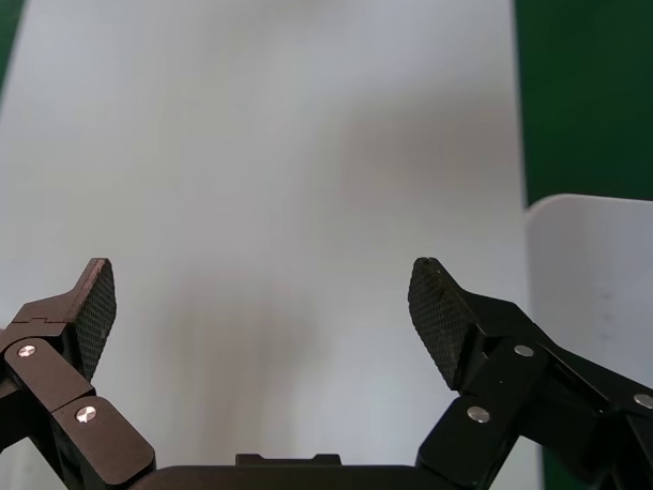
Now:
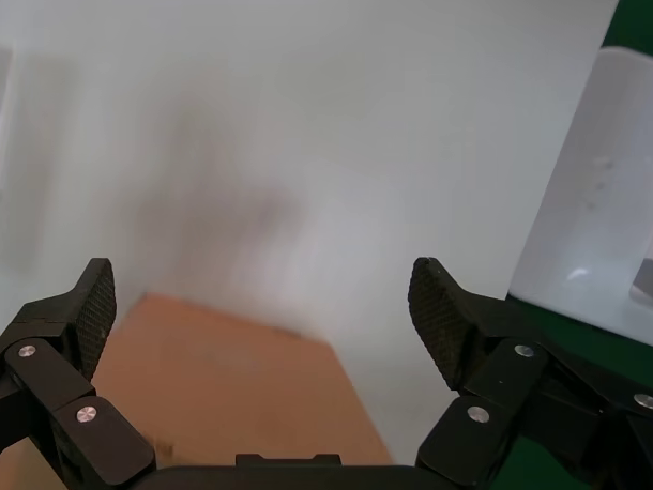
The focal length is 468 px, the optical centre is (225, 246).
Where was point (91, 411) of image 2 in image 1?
on the gripper
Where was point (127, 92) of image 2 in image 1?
[123, 345]
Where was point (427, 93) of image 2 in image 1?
[387, 292]
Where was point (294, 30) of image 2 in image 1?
[258, 265]
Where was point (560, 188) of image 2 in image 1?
[565, 327]
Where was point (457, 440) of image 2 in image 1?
on the gripper
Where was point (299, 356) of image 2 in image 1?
out of view
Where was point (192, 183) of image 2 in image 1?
[192, 417]
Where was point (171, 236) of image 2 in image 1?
hidden
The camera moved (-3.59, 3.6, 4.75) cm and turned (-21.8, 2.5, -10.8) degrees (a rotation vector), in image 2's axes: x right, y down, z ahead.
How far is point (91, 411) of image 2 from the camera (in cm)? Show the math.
Same point in image 1: it moves with the camera, so can't triangulate
Estimated depth ≈ 8.7 cm
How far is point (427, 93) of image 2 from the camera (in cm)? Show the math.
Same point in image 1: (387, 292)
Lens distortion: small
With the camera's turn undone = (387, 292) rotated by (21.8, -2.5, 10.8) degrees = (373, 141)
Parallax in x = 373 - 427 = -54 px
Pixels from centre = 373 - 225 = 148 px
Depth = (focal length * move right - pixels from centre * move ahead) / parallax = (468 * (-3.59) - 148 * 4.75) / (-54) = (-1680.12 - 703) / (-54) = -2383.12 / (-54) = 44.1 cm
